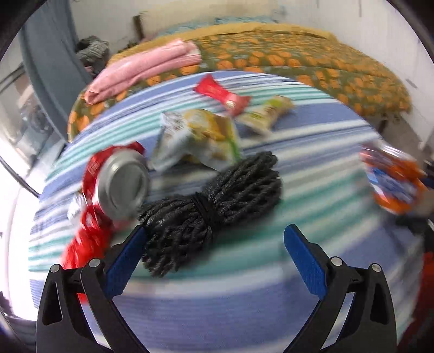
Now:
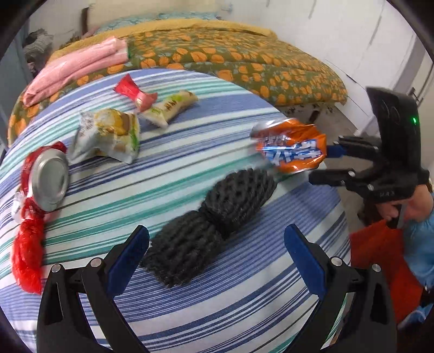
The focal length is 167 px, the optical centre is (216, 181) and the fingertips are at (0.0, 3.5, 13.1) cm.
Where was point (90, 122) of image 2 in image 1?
[178, 122]
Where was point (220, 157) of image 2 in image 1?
[328, 175]
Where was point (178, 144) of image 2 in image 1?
[283, 156]
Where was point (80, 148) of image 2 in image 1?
[167, 152]
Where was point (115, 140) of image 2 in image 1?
[212, 146]
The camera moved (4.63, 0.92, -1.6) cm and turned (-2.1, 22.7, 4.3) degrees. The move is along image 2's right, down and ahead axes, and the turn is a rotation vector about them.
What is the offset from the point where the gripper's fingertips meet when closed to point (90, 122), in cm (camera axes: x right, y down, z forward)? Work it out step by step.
In image 1: (178, 122)
Lens distortion: too large to triangulate
Depth by eye ≈ 14.0 cm
Right of the camera ≈ -14.4 cm
Down from the camera ≈ -6.8 cm
Offset = (right, down, depth) − fingertips = (-14.4, -6.8, 14.0) − (0.0, 3.5, 13.1) = (-14.4, -10.3, 0.9) cm
Would closing now pinch that exact spot? no
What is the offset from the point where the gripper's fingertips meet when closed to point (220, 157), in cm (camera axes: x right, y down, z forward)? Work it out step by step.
In image 1: (328, 175)
Lens distortion: too large to triangulate
Depth by eye ≈ 19.6 cm
Right of the camera = (x − centre x) × depth ÷ focal length = (220 − 216) × 19.6 ÷ 167 = 0.5 cm
Down from the camera = (y − centre y) × depth ÷ focal length = (157 − 181) × 19.6 ÷ 167 = -2.8 cm
Offset = (right, down, depth) − fingertips = (0.5, -2.8, 19.6) − (0.0, 3.5, 13.1) = (0.5, -6.3, 6.5) cm
Would closing now pinch that exact spot? no
